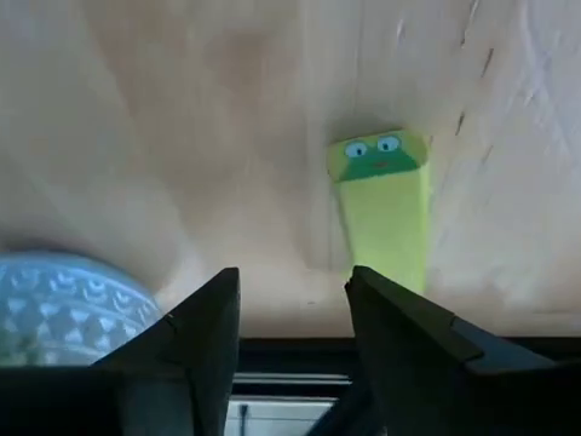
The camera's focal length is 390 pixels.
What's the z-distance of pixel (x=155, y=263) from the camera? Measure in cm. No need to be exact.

17

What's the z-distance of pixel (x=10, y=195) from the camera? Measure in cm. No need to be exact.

14

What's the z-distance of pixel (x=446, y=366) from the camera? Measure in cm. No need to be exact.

6

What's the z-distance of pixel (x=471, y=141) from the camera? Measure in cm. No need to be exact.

12

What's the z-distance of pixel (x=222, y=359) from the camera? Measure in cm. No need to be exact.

8

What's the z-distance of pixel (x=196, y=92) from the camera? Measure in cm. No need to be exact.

10

